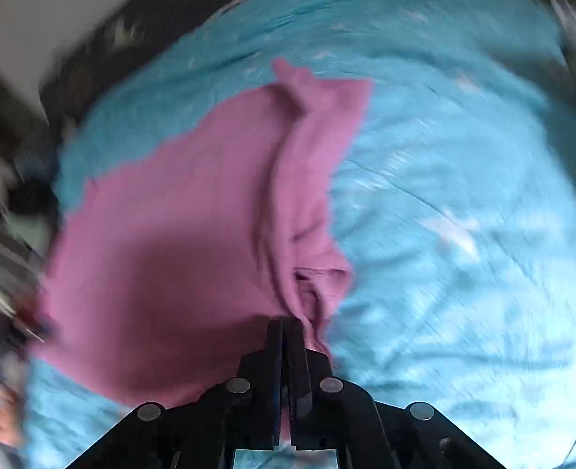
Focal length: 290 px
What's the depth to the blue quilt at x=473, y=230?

approx. 11 cm

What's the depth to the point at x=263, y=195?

approx. 17 cm

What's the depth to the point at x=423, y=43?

approx. 21 cm

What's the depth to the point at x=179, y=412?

approx. 6 cm

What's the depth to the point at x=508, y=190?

approx. 11 cm

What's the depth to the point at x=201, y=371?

approx. 12 cm

